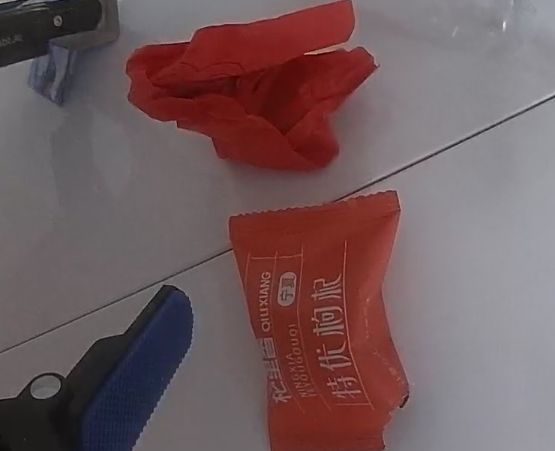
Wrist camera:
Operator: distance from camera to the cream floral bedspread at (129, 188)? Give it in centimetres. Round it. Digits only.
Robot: not in frame
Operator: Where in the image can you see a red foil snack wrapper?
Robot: (328, 327)
